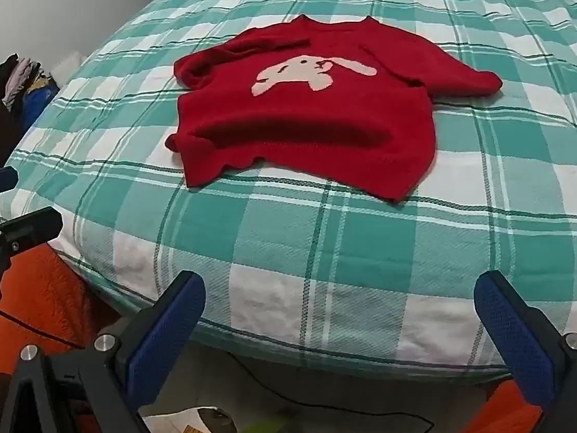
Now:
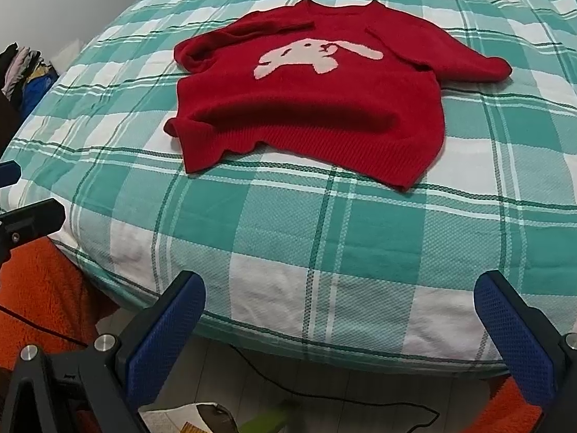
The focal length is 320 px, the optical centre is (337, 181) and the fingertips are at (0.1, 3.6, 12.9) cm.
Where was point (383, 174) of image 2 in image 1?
[376, 187]
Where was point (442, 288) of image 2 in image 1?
[433, 296]
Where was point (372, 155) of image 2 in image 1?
[365, 169]
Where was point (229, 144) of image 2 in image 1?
[228, 159]
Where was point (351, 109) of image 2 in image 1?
[346, 125]
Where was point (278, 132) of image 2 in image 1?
[275, 148]
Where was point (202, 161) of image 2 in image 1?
[202, 176]
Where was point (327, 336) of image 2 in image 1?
[323, 343]
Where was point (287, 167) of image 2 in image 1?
[284, 182]
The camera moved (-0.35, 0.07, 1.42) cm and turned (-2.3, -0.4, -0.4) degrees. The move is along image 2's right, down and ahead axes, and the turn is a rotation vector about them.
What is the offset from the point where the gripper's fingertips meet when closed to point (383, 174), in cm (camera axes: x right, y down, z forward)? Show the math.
Same point in image 1: (376, 187)
Lens distortion: small
With the camera's turn undone = (376, 187) rotated by (2.3, 0.4, 0.4) degrees = (378, 174)
Disparity in x = 378 - 383 = -5 px, too small to triangulate
Depth by eye ≈ 30.7 cm
Right of the camera = (x - centre x) · depth / focal length = (383 - 337) · 30.7 / 320 = 4.4 cm
Down from the camera = (y - centre y) · depth / focal length = (174 - 181) · 30.7 / 320 = -0.7 cm
Offset = (right, down, depth) - fingertips = (4.4, -0.7, 30.7) - (0.1, 3.6, 12.9) = (4.3, -4.3, 17.8) cm
Between the fingers? no
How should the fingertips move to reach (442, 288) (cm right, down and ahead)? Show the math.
Same point in image 1: (433, 296)
Lens distortion: too large to triangulate
Depth by eye ≈ 25.6 cm
Right of the camera ≈ 9.1 cm
Down from the camera ≈ 9.3 cm
Offset = (right, down, depth) - fingertips = (9.1, 9.3, 25.6) - (0.1, 3.6, 12.9) = (9.0, 5.7, 12.7) cm
Between the fingers? no
